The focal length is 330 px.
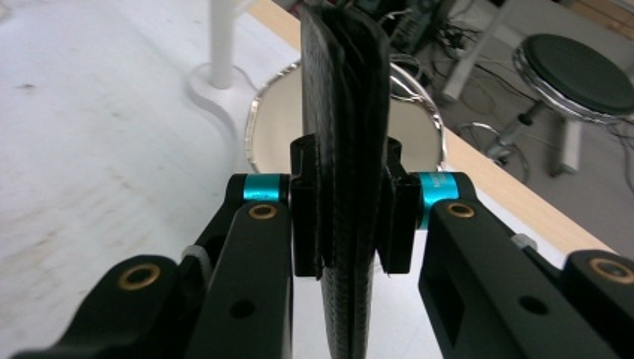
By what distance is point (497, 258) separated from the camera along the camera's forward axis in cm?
6.0

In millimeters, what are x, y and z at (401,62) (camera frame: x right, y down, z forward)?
(402, -554, 1538)

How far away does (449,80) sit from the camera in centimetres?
149.8

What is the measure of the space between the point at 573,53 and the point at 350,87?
1.112 m

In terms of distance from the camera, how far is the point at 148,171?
0.848 feet

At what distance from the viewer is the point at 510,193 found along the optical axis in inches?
14.43

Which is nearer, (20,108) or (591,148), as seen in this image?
(20,108)

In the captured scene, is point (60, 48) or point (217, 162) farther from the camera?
point (60, 48)

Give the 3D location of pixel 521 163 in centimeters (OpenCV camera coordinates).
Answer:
(86.7, -6.4, 137.0)

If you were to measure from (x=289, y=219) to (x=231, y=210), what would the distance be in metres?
0.020

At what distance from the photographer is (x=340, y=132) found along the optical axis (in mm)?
69

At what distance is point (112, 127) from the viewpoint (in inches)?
10.74

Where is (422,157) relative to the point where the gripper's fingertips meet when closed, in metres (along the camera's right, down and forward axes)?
(0.061, -0.021, 0.102)

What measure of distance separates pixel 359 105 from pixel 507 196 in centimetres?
36.3

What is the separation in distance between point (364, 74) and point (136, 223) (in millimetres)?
227

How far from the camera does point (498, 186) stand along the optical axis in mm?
368

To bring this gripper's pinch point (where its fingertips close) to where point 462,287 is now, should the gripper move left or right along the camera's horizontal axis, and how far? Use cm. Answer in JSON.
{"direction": "right", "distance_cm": 1.9}

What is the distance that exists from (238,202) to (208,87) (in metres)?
0.249

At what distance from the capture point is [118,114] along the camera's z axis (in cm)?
28.2

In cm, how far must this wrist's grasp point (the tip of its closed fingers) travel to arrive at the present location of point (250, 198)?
3.5

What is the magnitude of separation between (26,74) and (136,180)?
14.9 cm

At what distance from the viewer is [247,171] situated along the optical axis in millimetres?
263

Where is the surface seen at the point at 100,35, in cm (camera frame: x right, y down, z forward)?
(-22.0, -14.7, 32.8)

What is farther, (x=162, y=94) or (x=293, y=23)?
(x=293, y=23)

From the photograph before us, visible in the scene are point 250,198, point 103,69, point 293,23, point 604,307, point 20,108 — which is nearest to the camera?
point 604,307

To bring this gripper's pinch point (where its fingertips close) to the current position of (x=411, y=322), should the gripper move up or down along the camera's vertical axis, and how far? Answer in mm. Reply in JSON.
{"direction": "down", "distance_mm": 101}

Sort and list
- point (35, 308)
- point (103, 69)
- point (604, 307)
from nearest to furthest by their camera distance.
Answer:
1. point (604, 307)
2. point (35, 308)
3. point (103, 69)
